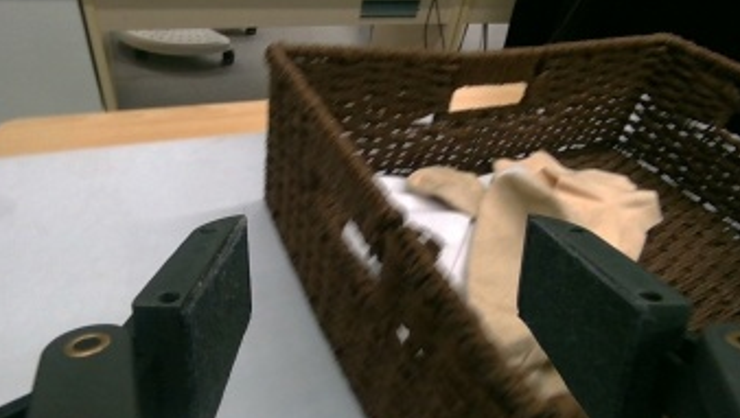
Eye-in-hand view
Report the depth value at the surface at <646, 25>. 1.53 m
Give me the depth of the surface at <388, 125>. 0.37 m
Which is further into the scene, the surface at <515, 7> or the surface at <333, 149>? the surface at <515, 7>
Checking: how far is the surface at <90, 99> from my camera right now? 1.39 m
